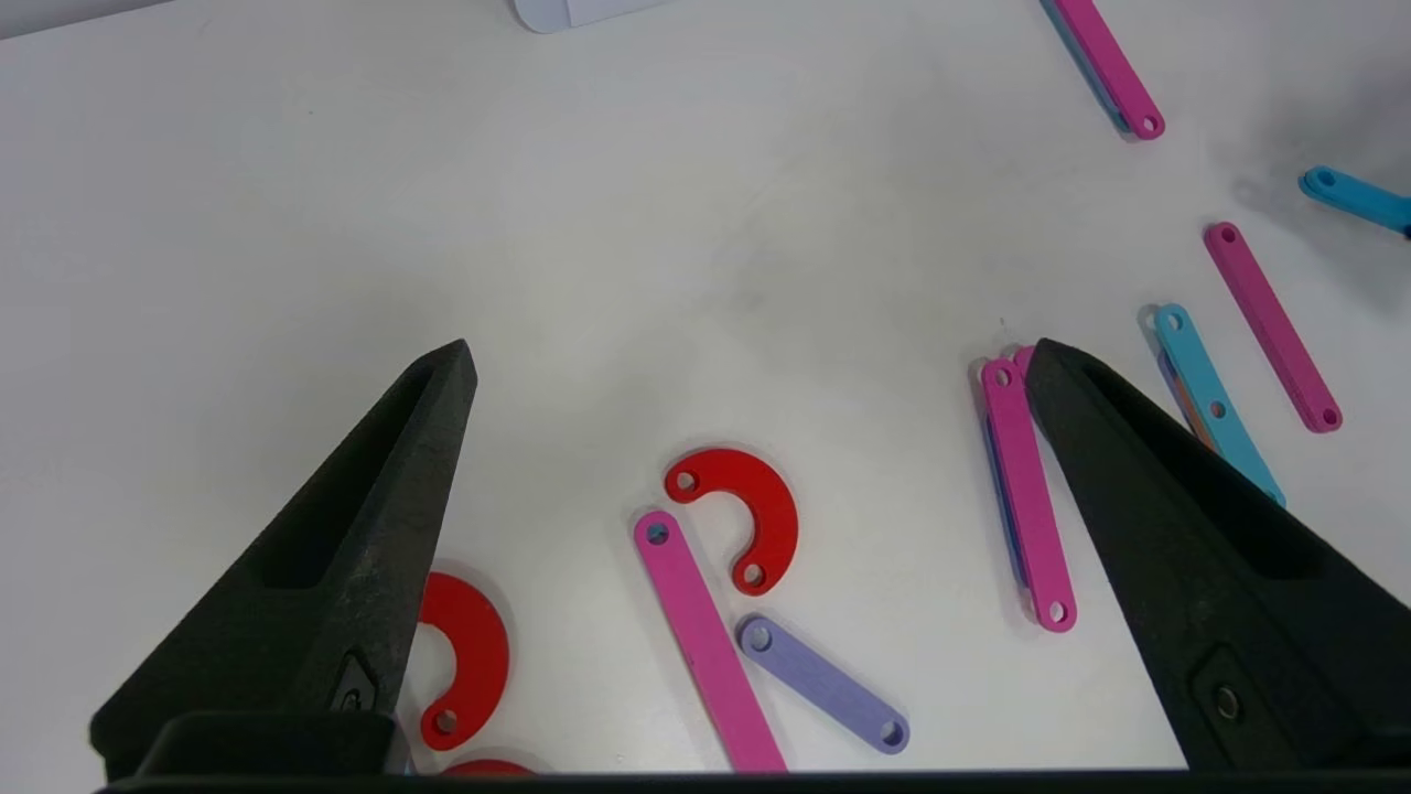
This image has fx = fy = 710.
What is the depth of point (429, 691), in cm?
28.2
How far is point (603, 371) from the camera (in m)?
0.324
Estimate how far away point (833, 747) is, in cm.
30.6
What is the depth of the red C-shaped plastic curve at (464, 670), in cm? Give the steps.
True size: about 6.1 cm
Endpoints: (463, 582), (466, 740)
Size in pixels = sqrt((466 - 463)^2 + (740 - 582)^2) = 158 px
Depth = focal length * true size / size in pixels = 710 * 6.1 / 158 = 27.4 cm
